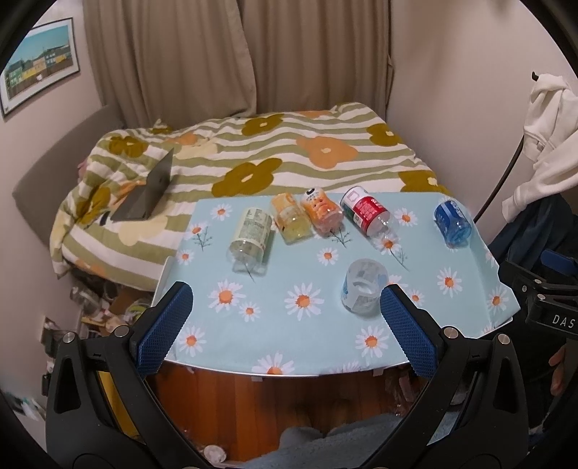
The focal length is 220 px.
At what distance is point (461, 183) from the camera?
0.790 meters

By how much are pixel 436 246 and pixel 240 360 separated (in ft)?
1.425

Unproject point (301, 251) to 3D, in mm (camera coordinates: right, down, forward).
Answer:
(28, 57, 419)

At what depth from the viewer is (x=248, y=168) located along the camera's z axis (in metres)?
0.947

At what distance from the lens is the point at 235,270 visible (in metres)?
0.398

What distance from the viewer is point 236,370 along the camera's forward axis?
10.55 inches

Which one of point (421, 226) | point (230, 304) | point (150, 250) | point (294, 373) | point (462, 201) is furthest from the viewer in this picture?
point (462, 201)

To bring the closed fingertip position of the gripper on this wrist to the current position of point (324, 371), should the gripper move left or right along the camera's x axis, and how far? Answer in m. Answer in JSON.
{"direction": "right", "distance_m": 0.054}

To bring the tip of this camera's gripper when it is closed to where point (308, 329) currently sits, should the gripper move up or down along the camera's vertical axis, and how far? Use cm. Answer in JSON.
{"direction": "down", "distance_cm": 13.2}

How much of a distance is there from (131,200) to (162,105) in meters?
0.970

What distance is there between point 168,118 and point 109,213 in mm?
1031

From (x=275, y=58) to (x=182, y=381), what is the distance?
198.9 centimetres

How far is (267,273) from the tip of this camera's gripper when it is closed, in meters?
0.269

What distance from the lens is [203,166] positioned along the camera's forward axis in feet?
3.287

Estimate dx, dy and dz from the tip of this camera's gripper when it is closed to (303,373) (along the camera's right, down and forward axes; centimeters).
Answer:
(2.4, 18.1, 13.2)

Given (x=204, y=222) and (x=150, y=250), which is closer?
(x=204, y=222)

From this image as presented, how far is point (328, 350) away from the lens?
28.6 cm

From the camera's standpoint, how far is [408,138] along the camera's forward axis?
120.1cm

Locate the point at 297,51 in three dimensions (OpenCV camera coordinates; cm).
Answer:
(7.4, -114.6, 117.5)

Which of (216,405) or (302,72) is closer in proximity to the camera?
(216,405)

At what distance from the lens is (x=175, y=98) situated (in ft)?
4.363

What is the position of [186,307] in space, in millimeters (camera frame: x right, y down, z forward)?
(-51, 44, 99)

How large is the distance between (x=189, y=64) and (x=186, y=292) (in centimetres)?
162.2

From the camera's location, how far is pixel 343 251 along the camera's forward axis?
0.412 metres

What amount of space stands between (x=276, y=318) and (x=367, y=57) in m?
1.659

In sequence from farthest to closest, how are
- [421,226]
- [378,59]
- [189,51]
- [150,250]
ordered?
[378,59] > [189,51] > [150,250] > [421,226]

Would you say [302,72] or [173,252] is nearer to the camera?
[173,252]
